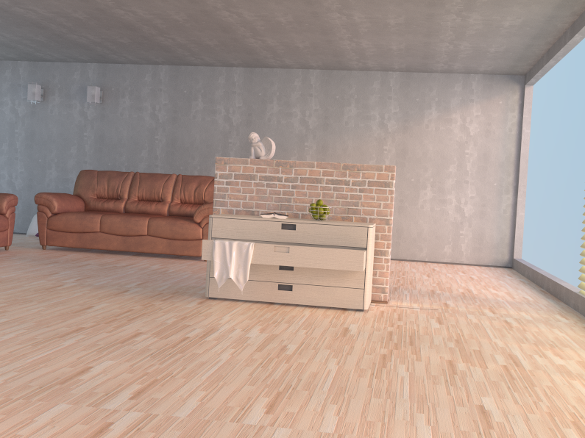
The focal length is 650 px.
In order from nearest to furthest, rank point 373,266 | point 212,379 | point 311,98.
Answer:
point 212,379, point 373,266, point 311,98

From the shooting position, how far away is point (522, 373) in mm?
3091

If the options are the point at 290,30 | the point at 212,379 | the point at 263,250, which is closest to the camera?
the point at 212,379

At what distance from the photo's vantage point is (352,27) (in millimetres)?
6413

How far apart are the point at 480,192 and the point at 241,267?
4811 millimetres

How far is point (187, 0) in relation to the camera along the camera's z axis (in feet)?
19.2

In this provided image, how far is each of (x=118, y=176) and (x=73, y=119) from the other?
1.68m

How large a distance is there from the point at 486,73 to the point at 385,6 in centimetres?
306

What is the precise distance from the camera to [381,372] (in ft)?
9.79

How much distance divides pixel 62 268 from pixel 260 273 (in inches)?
90.8

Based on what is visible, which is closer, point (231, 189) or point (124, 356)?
point (124, 356)

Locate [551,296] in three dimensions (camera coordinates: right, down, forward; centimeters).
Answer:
(235, 70, 585)

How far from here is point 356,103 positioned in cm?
859

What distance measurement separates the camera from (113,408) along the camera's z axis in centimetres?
234

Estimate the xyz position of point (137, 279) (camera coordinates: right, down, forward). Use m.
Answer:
(-1.31, 0.51, 5.57)

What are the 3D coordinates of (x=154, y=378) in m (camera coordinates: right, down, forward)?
(-0.57, 0.66, 2.73)

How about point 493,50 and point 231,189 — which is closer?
point 231,189

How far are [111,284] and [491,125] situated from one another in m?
5.33

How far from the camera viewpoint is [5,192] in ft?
31.2

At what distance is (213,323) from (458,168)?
17.5ft

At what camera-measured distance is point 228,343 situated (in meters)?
3.41

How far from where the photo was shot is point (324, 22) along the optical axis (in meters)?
6.29
